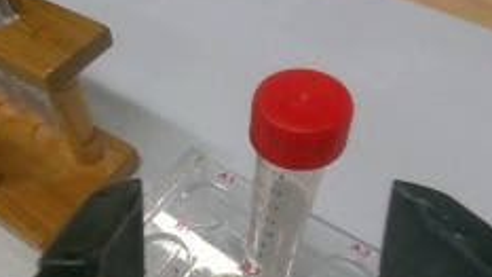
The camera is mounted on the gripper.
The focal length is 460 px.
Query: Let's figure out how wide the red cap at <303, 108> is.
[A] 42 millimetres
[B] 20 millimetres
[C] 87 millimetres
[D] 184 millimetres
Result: B
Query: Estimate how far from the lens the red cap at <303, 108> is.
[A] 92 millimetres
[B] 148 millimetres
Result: A
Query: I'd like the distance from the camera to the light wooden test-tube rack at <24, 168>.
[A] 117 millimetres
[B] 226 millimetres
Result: B
